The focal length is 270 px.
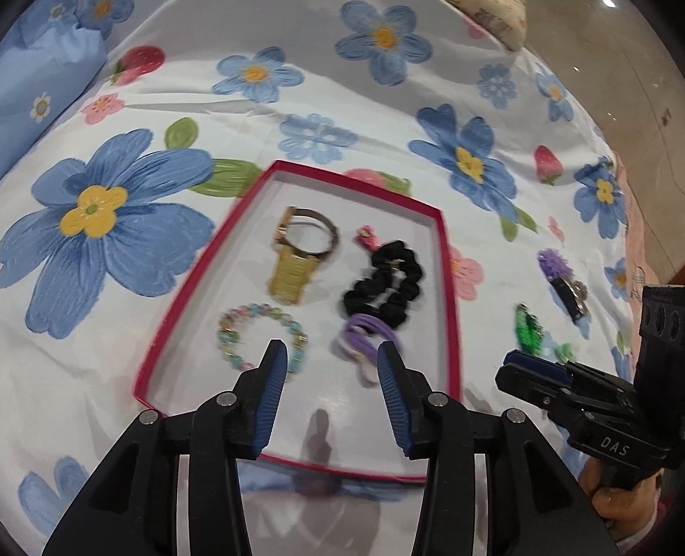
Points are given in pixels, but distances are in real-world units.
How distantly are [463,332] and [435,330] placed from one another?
0.039m

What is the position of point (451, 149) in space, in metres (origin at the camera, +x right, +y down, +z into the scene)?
(0.212, -0.247, 0.454)

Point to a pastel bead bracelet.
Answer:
(230,337)

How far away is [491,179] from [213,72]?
55.8cm

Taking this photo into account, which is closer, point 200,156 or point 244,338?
point 244,338

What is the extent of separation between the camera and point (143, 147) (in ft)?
0.789

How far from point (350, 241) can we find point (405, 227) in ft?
0.263

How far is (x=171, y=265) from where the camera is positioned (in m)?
0.191

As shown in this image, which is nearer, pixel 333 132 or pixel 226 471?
pixel 226 471

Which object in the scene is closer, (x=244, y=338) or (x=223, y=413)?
(x=223, y=413)

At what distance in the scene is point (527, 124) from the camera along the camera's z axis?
1.491ft

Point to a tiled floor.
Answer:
(609, 78)

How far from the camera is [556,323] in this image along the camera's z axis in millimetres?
311

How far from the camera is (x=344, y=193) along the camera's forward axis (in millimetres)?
312

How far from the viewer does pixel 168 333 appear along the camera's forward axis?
154 mm

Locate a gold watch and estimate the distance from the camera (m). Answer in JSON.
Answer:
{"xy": [309, 227], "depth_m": 0.270}

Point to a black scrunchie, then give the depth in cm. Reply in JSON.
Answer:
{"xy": [383, 284], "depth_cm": 23.1}

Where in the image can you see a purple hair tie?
(366, 337)

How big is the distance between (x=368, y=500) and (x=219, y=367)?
0.437 ft

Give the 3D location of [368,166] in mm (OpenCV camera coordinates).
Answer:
(37, -154, 350)

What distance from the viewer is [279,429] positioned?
0.153 metres

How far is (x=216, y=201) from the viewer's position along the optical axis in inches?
9.57

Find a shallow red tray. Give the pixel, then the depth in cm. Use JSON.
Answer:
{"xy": [353, 183], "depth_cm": 30.7}
